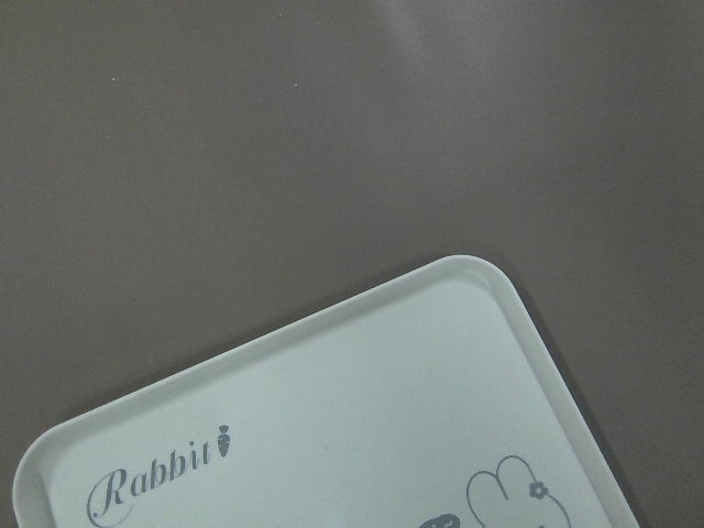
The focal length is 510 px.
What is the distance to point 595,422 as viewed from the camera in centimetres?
30.7

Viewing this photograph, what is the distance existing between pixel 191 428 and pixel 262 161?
0.172m

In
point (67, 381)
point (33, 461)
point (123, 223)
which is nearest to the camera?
point (33, 461)

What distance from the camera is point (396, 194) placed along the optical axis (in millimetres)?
337

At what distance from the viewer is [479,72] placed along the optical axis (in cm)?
36.2

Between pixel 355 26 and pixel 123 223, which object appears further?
pixel 355 26

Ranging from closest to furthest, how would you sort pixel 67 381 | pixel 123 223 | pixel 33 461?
pixel 33 461 → pixel 67 381 → pixel 123 223

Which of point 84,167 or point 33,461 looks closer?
point 33,461

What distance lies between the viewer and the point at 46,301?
1.019ft

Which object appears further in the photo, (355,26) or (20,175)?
(355,26)

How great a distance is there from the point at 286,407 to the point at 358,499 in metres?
0.066

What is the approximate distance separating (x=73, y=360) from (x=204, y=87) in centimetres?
19.5

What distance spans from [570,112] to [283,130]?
0.655ft

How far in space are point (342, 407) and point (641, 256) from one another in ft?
0.711

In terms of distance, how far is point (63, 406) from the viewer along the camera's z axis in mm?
297

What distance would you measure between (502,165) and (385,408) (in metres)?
0.178

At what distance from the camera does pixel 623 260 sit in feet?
1.091

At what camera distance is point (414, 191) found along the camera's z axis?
13.30 inches

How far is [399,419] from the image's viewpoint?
0.988 ft

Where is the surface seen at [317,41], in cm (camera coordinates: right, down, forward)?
(-2.5, -16.0, 36.2)

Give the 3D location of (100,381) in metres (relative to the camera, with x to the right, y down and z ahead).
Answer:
(-0.148, 0.067, 0.301)

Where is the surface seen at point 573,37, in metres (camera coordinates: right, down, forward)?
(0.161, -0.167, 0.372)

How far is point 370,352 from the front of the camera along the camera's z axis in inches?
12.22
